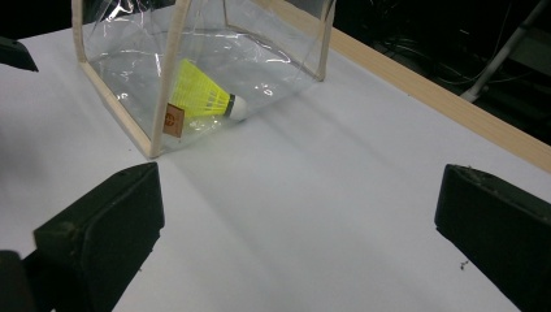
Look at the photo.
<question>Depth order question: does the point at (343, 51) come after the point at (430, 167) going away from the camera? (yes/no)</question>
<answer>Yes</answer>
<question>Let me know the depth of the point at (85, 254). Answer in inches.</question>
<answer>2.2 inches, roughly.</answer>
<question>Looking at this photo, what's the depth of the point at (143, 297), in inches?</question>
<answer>It's 8.0 inches away.</answer>
